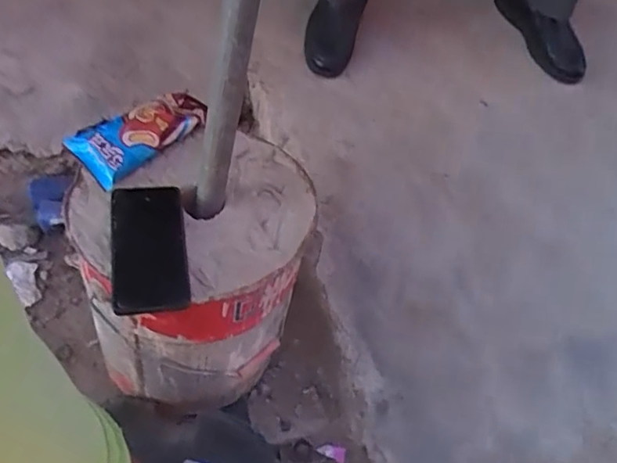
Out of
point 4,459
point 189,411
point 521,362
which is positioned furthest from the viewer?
point 521,362

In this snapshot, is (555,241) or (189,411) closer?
(189,411)

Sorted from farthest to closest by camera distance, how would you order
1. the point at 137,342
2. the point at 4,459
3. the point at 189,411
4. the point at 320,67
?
the point at 320,67 > the point at 189,411 > the point at 137,342 > the point at 4,459

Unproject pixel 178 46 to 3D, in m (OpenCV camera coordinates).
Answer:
(-0.250, -0.357, 1.096)

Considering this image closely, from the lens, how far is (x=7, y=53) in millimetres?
1088

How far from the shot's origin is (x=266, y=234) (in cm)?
68.0

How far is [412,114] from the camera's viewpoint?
3.484 ft

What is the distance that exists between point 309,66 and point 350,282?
49.9cm

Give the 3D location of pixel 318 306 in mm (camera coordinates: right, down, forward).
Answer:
(16, 125, 949)

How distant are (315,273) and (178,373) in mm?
306

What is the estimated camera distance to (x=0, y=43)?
3.543 feet

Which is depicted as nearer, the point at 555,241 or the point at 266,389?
the point at 266,389

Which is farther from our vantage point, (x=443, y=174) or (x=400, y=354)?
(x=443, y=174)

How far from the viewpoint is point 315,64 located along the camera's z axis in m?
1.192

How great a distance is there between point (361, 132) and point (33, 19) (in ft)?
2.215

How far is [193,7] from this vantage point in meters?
1.076

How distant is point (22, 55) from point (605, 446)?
4.079 feet

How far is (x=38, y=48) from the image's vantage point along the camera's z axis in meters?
1.107

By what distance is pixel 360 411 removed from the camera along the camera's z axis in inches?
34.64

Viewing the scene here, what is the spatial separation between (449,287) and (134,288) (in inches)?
22.83

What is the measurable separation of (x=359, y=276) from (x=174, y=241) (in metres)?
0.412

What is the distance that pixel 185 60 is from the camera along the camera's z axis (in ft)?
3.582

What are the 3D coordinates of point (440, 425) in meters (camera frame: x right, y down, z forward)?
(0.202, 0.297, 0.872)
